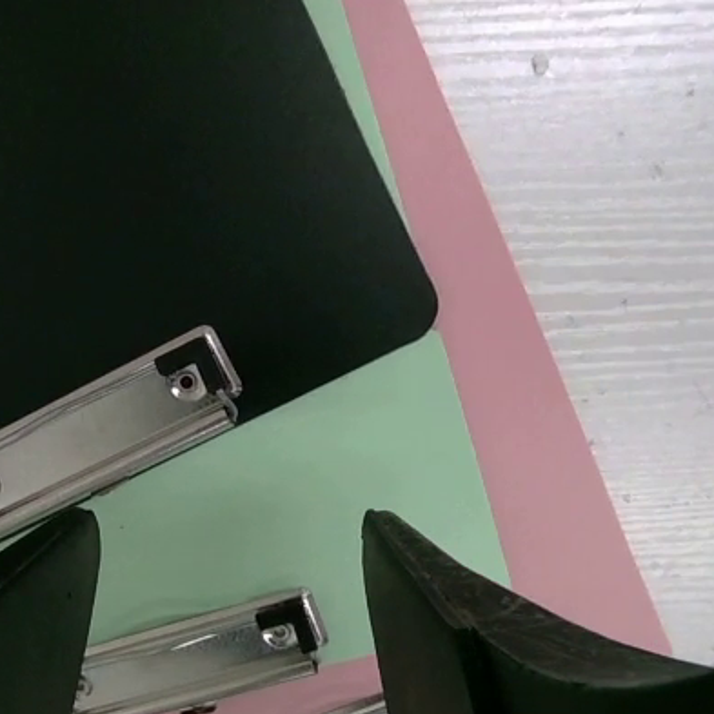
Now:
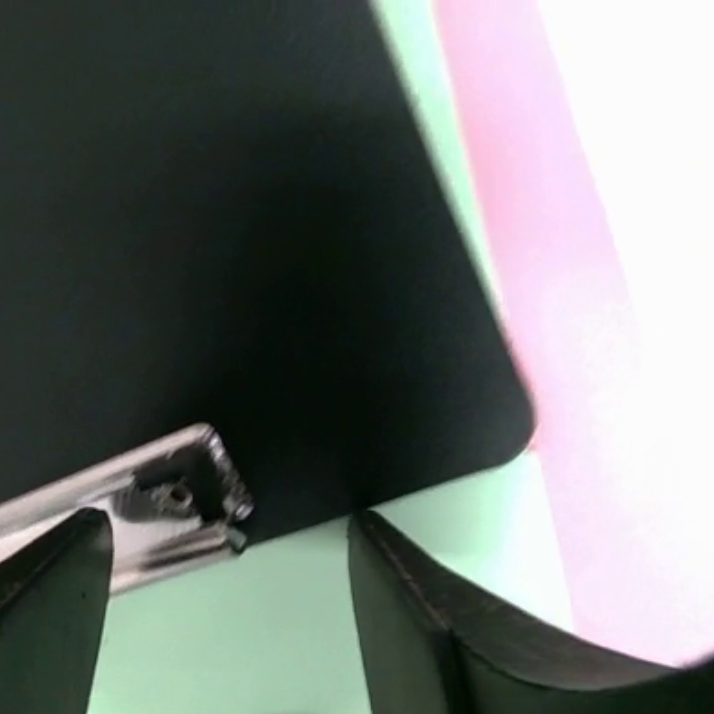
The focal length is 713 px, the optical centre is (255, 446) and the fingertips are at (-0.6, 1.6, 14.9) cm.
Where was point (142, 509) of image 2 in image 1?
[158, 394]
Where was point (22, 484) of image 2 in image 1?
[65, 383]
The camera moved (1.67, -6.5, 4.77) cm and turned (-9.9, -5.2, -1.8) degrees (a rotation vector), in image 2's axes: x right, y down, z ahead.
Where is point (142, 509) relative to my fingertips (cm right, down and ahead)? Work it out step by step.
In image 1: (158, 394)
Lens distortion: small
With the camera's turn undone = (158, 394) rotated by (9.9, 5.2, 1.8) degrees = (225, 266)
Disparity in y = 266 - 509 = -243 px
Pixels from centre = 266 - 446 = -180 px
Depth = (focal length · move down - pixels from centre · move ahead) / disparity = (713 · (-6.5) - (-180) · 4.77) / (-243) = (-4634.5 - (-858.6)) / (-243) = -3775.9 / (-243) = 15.5 cm
Right of the camera = (x - centre x) · depth / focal length = (142 - 255) · 15.5 / 713 = -2.5 cm
Down from the camera = (y - centre y) · depth / focal length = (509 - 446) · 15.5 / 713 = 1.4 cm
Offset = (right, down, depth) - fingertips = (-2.5, 1.4, 15.5) - (-0.6, 1.6, 14.9) = (-1.9, -0.2, 0.6) cm
If I closed now, would that point be between the fingertips? maybe
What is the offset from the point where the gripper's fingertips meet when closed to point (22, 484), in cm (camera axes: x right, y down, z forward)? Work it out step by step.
In image 1: (65, 383)
Lens distortion: small
With the camera's turn undone = (65, 383) rotated by (9.9, 5.2, 1.8) degrees = (132, 253)
Disparity in y = 253 - 484 = -231 px
Pixels from centre = 253 - 446 = -193 px
Depth = (focal length · move down - pixels from centre · move ahead) / disparity = (713 · (-6.5) - (-193) · 4.77) / (-231) = (-4634.5 - (-920.61)) / (-231) = -3713.89 / (-231) = 16.1 cm
Right of the camera = (x - centre x) · depth / focal length = (22 - 255) · 16.1 / 713 = -5.3 cm
Down from the camera = (y - centre y) · depth / focal length = (484 - 446) · 16.1 / 713 = 0.9 cm
Offset = (right, down, depth) - fingertips = (-5.3, 0.9, 16.1) - (-0.6, 1.6, 14.9) = (-4.7, -0.7, 1.2) cm
If I closed now, would that point be between the fingertips? maybe
